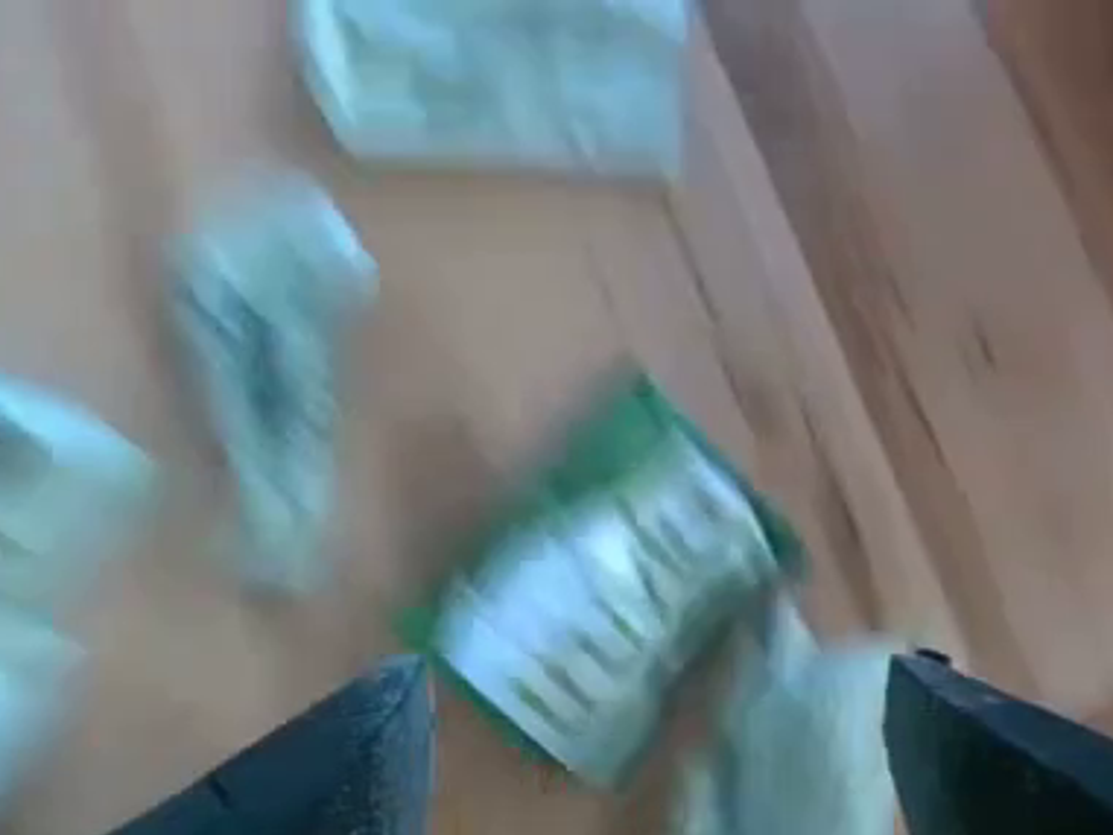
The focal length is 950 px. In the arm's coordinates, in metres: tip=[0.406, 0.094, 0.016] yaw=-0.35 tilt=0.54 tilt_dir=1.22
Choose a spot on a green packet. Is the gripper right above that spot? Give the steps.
Green packet: pixel (597, 617)
Going straight down, the gripper lands at: (657, 691)
Offset right in the image ≈ -0.009 m
Offset up in the image ≈ 0.010 m
Image right, in the arm's axes = (cos(yaw), sin(yaw)) = (cos(-0.35), sin(-0.35)) = (0.939, -0.343)
Image up, in the arm's axes = (-sin(yaw), cos(yaw)) = (0.343, 0.939)
Move = offset right × image right + offset up × image up = -0.009 × (0.939, -0.343) + 0.010 × (0.343, 0.939) = (-0.005, 0.012) m
Goal = tip + move = (0.406, 0.094) + (-0.005, 0.012) = (0.401, 0.106) m
Length of the move = √((-0.005)² + 0.012²) = 0.013 m
Lined up (within 0.02 m)? 0.013 < 0.02, so yes
